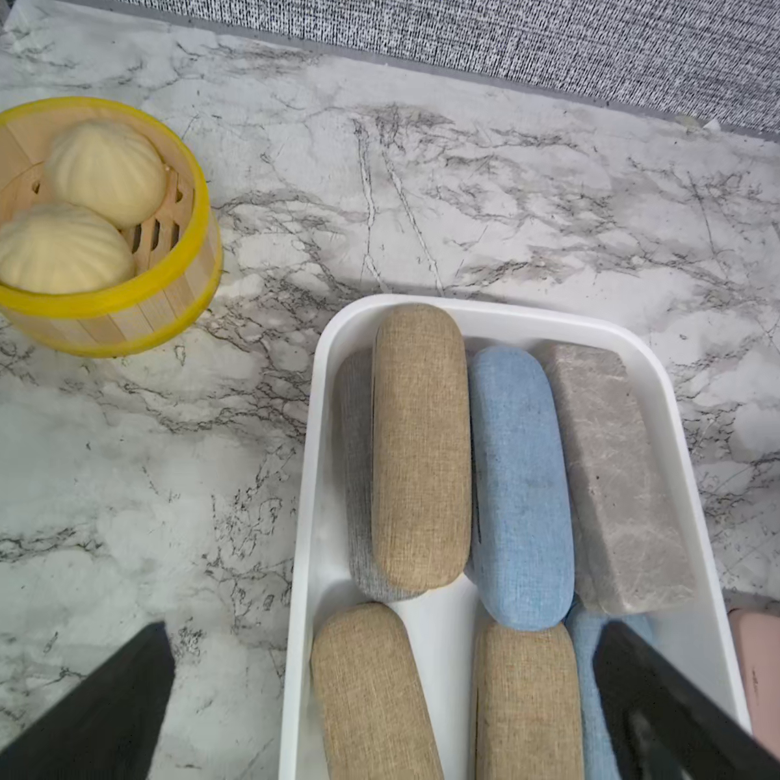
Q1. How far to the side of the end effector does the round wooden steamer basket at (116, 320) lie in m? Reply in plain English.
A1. The side-to-side move that centers the gripper on the round wooden steamer basket is 0.166 meters left.

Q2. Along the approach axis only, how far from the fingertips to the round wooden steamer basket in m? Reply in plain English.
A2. The axial distance from the jaws to the round wooden steamer basket is 0.210 meters.

